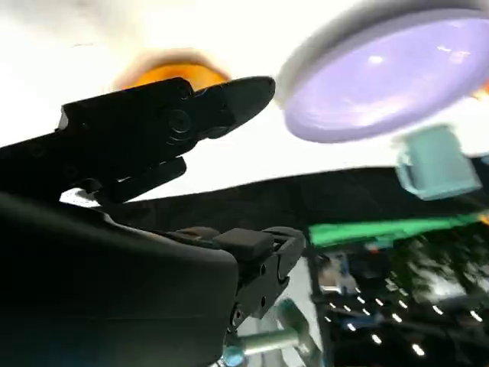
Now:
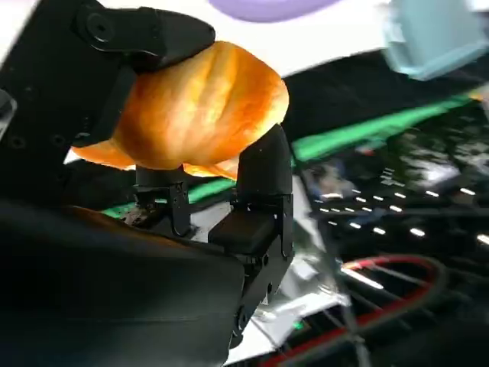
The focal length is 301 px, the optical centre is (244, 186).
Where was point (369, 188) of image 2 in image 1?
[371, 289]
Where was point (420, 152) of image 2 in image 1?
[427, 262]
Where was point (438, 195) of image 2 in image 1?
[442, 313]
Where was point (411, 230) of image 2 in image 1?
[411, 346]
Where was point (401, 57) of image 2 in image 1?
[408, 179]
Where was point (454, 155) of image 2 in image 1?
[465, 274]
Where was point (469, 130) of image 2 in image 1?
[479, 251]
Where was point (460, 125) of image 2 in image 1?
[468, 244]
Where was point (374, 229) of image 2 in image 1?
[371, 336]
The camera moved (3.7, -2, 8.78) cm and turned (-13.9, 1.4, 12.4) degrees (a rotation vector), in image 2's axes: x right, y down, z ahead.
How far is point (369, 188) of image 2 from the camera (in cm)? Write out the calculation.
In image 1: (371, 289)
Lens distortion: small
Without the rotation = (371, 289) rotated by (13.9, -1.4, -12.4) degrees = (368, 185)
Disparity in y = 185 − 188 = -3 px, too small to triangulate
Estimated depth ≈ 387.3 cm
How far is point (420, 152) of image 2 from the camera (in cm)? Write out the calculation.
In image 1: (427, 262)
Lens distortion: small
Without the rotation = (427, 262) rotated by (13.9, -1.4, -12.4) degrees = (418, 149)
Disparity in y = 149 − 152 = -3 px, too small to triangulate
Estimated depth ≈ 381.0 cm
